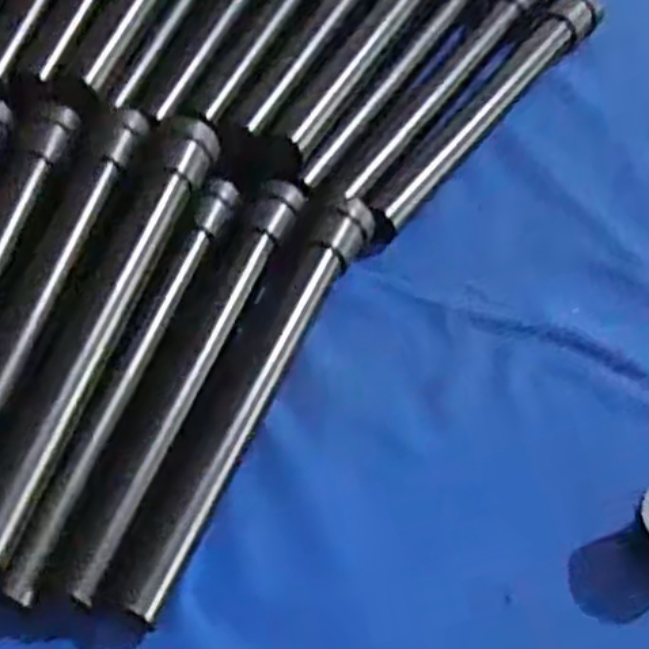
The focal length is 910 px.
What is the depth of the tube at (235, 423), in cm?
44.1
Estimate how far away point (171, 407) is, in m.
0.433
